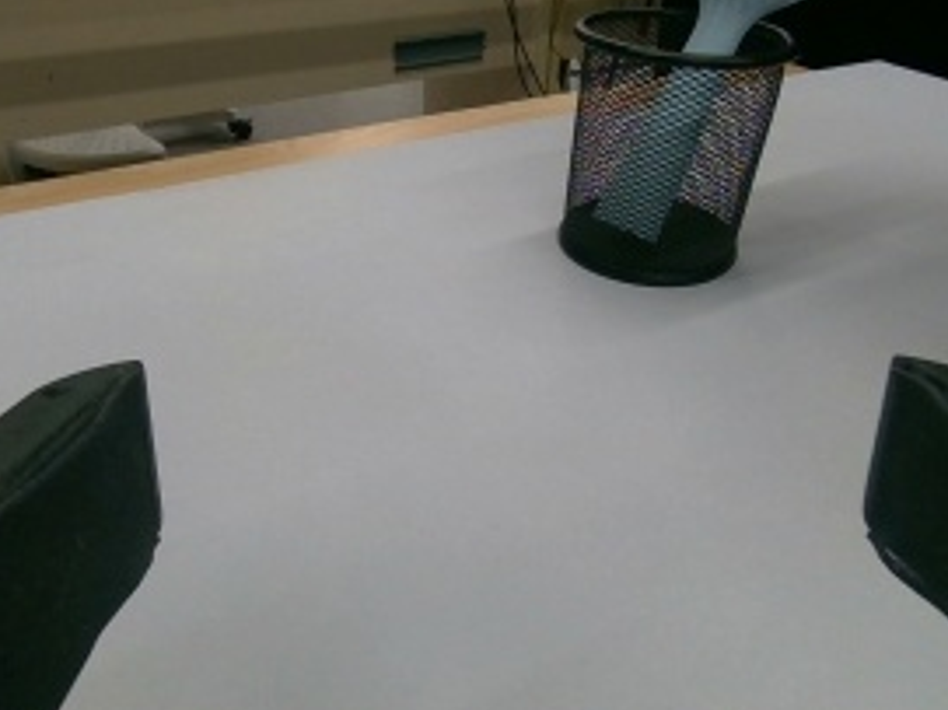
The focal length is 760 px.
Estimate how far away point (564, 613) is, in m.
0.195
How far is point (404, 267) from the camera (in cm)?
34.6
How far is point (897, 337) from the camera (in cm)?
30.0
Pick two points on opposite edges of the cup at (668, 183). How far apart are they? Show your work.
Physical size ≈ 12.3 cm
Edges: (657, 285), (687, 10)
Apparent size = √((687 - 657)² + (285 - 10)²) = 277 px
